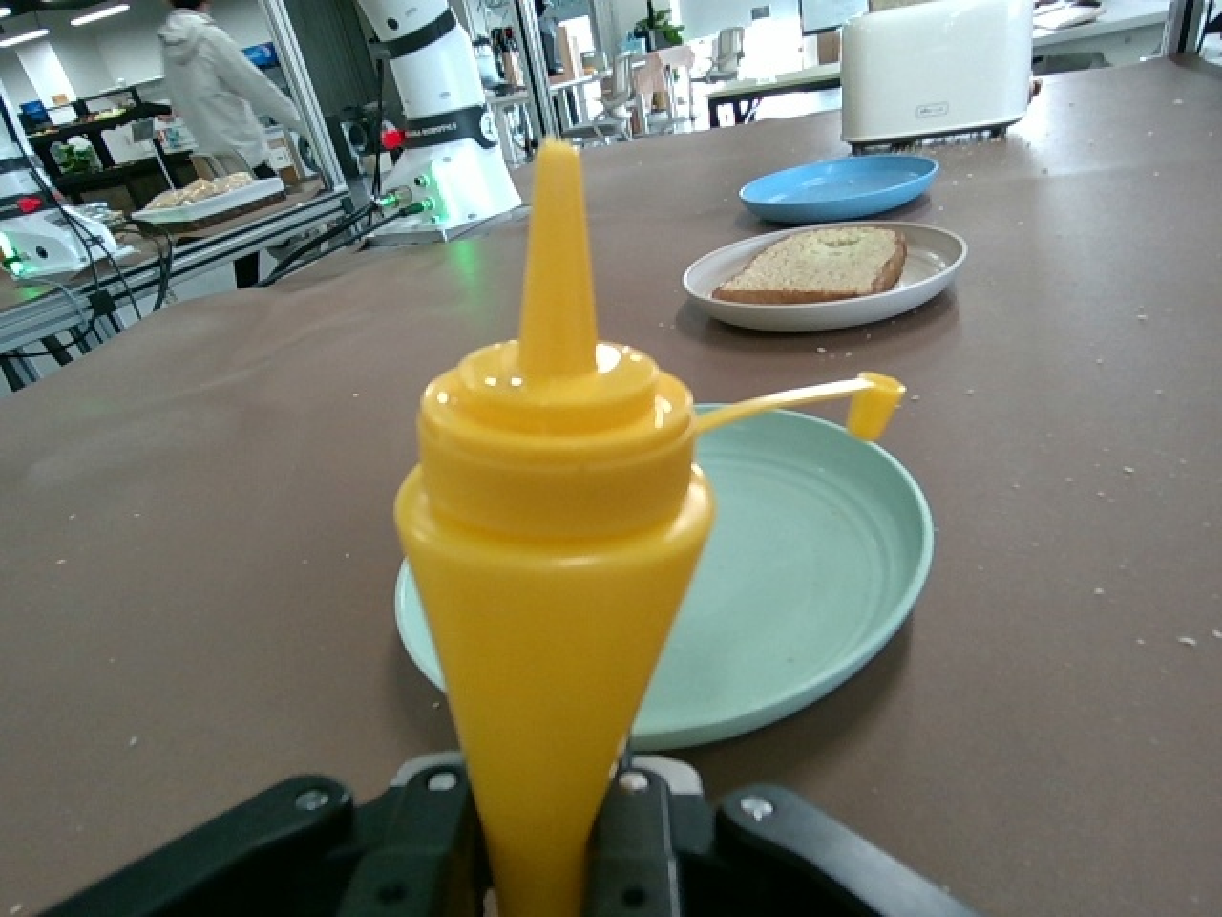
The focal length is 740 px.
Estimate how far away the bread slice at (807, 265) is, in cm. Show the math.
Actual size ≈ 11.9 cm
Opposite edges: (739, 271), (905, 257)
Size in the image = sqrt((905 - 739)^2 + (271 - 257)^2) = 167 px
Depth = focal length * actual size / size in the image = 740 * 11.9 / 167 = 52.7 cm
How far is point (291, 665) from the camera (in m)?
0.291
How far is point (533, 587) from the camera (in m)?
0.086
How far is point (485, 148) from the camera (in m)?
1.019
